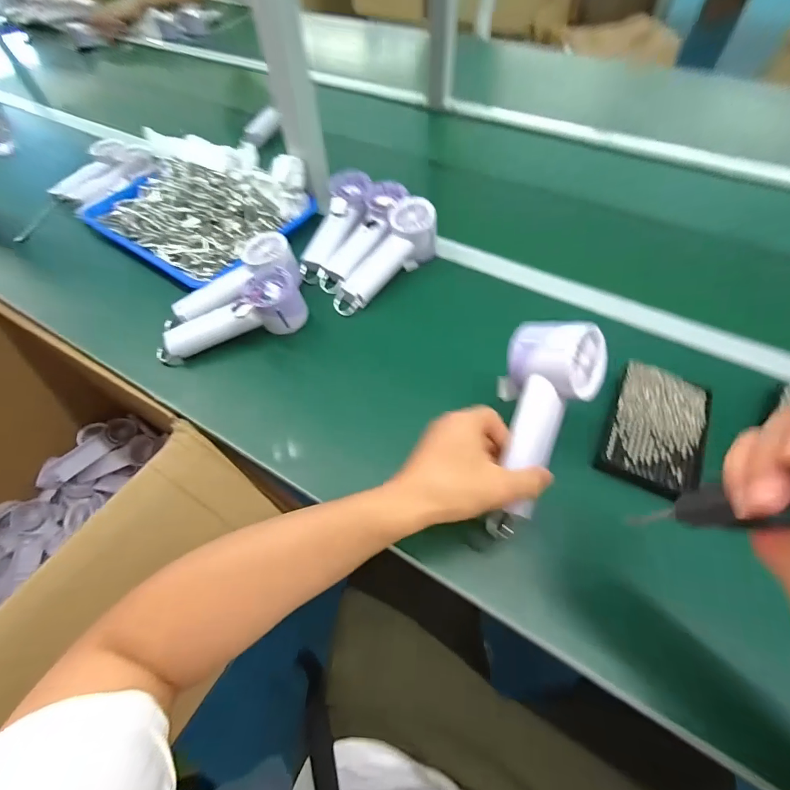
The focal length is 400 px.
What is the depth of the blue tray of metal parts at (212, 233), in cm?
64.8
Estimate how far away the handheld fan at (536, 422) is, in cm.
35.6
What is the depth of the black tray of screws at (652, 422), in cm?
42.3
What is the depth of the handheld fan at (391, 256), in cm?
57.2
